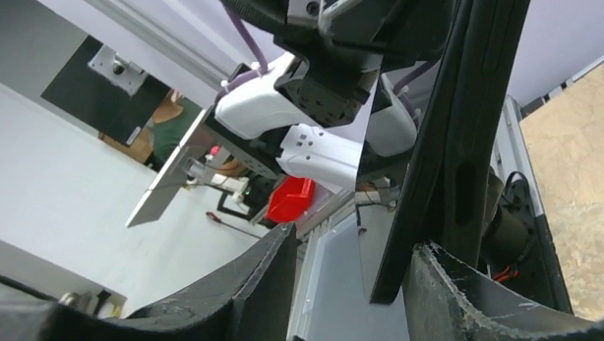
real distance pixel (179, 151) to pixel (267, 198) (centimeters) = 59.2
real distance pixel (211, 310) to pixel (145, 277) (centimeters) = 274.7
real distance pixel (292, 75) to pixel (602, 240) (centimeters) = 35.6
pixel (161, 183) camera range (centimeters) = 119.8
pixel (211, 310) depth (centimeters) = 7.5
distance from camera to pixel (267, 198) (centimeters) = 171.2
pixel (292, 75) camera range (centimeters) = 32.3
